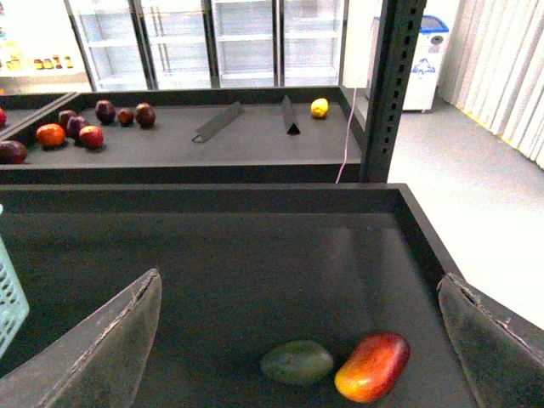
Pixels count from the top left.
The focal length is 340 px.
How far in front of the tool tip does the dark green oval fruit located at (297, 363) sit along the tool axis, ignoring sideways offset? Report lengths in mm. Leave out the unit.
211
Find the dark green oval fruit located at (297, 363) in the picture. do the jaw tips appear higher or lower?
higher
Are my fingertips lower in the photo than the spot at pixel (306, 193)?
yes
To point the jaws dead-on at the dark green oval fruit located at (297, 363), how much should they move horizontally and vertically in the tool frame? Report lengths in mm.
right 26, down 336
